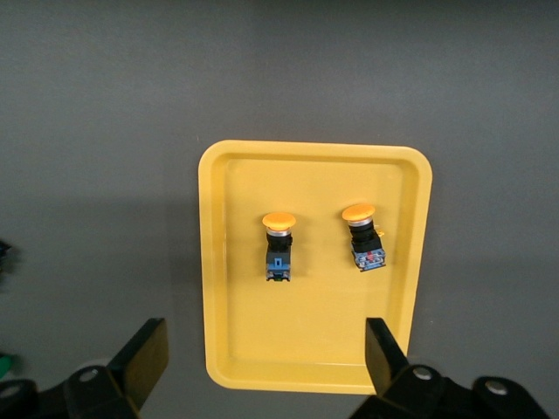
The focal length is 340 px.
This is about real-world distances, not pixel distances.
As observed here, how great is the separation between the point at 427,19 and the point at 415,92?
7.6 centimetres

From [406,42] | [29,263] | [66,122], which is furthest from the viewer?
[29,263]

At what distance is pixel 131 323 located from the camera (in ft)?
1.564

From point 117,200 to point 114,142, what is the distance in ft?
0.239

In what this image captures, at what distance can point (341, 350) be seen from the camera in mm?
475

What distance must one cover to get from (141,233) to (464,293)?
1.432 feet

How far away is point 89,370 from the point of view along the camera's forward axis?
106 millimetres

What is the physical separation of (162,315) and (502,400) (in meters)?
0.454

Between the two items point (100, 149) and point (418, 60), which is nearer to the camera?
point (418, 60)

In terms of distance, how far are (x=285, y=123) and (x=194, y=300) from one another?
0.876 ft

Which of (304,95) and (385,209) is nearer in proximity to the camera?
(304,95)

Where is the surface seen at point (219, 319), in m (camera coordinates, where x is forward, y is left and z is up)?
(0.449, 0.083, -0.145)

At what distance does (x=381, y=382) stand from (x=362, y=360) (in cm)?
39.4

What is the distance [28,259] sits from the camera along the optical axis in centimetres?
45.6

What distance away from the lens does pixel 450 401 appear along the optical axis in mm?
97

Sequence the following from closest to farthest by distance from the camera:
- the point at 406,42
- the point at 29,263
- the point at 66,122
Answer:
the point at 406,42 < the point at 66,122 < the point at 29,263

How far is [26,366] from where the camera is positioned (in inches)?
19.70

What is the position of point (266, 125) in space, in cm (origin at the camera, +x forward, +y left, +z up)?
(40.1, 1.8, 10.2)

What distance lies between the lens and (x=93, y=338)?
485 millimetres

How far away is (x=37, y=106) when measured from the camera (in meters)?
0.404

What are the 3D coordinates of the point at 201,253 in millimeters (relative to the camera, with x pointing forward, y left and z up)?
(446, 106, -57)

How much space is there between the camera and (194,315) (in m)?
0.471

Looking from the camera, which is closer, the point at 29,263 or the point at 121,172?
the point at 121,172
